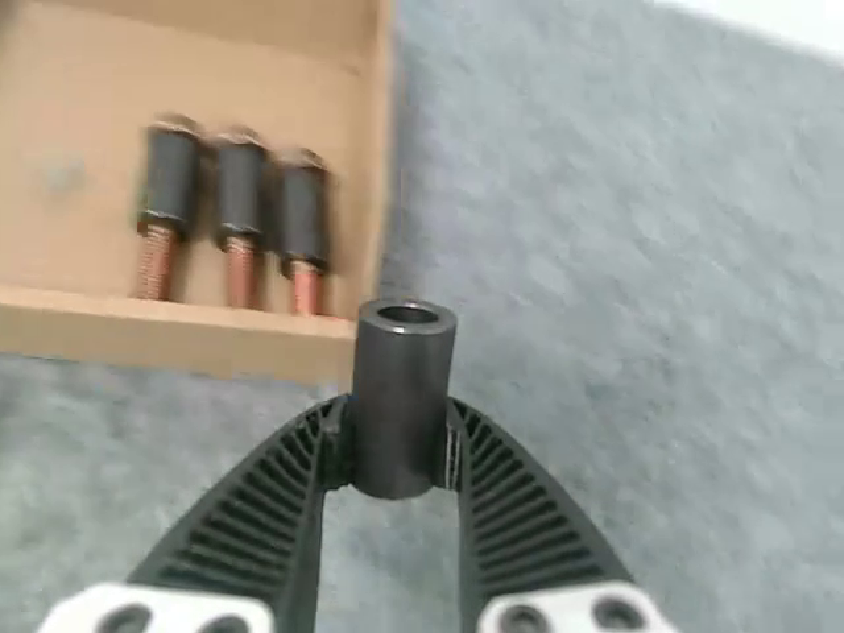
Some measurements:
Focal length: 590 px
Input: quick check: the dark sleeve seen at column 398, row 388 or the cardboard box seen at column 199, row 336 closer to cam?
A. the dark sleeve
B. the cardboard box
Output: A. the dark sleeve
